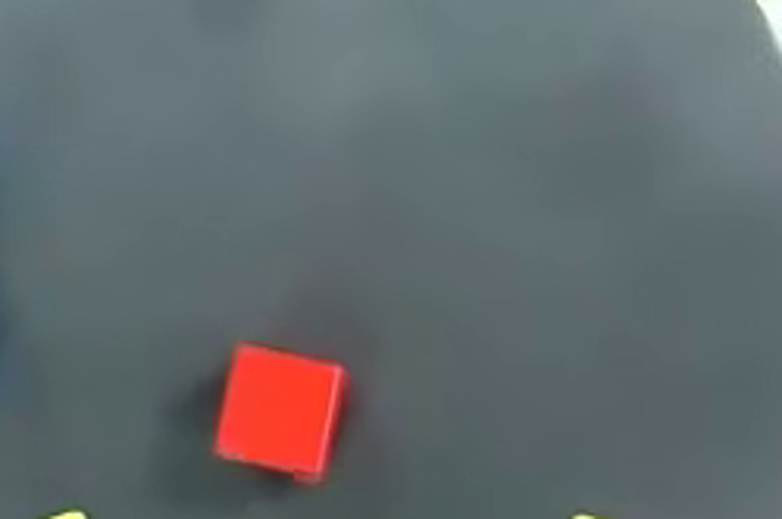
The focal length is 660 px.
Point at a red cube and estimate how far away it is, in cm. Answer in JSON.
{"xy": [283, 398], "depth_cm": 17.7}
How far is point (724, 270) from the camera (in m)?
0.203
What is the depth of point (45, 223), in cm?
22.4
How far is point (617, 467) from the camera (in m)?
0.194
